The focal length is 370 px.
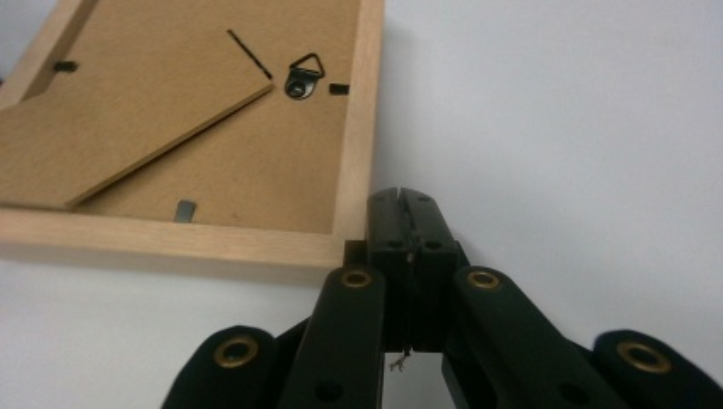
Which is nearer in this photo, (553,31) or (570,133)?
(570,133)

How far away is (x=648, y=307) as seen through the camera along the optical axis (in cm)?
11.5

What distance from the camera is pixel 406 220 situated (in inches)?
3.31

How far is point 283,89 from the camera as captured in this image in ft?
0.386

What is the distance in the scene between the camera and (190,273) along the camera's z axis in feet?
0.394

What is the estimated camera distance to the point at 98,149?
0.098m

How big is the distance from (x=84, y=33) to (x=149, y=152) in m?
0.060

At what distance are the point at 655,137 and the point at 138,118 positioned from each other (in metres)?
0.183

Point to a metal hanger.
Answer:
[304,75]

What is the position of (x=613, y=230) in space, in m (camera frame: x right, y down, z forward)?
(0.087, 0.009, 0.127)

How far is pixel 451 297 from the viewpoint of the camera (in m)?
0.071

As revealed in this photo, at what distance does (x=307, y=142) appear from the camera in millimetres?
107

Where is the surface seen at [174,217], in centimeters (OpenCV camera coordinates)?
(-4.7, 0.3, 9.4)

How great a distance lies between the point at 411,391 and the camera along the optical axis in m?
0.097

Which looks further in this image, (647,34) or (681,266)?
(647,34)

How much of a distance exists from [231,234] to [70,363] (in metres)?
0.071

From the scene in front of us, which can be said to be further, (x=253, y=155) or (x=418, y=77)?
(x=418, y=77)
